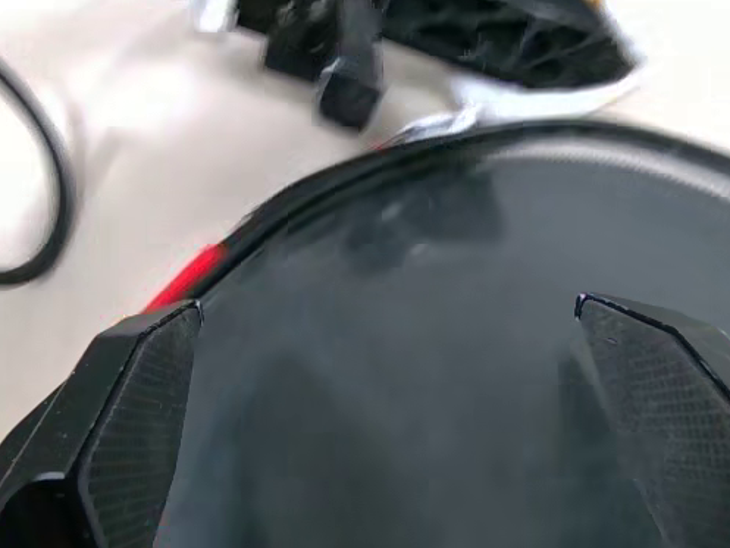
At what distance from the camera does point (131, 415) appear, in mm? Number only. 70
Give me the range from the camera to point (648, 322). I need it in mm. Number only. 86
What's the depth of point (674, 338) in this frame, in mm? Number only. 80
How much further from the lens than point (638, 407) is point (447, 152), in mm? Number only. 58
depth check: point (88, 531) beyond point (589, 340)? No.
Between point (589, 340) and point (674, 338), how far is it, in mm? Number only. 22
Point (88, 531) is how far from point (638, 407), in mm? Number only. 75
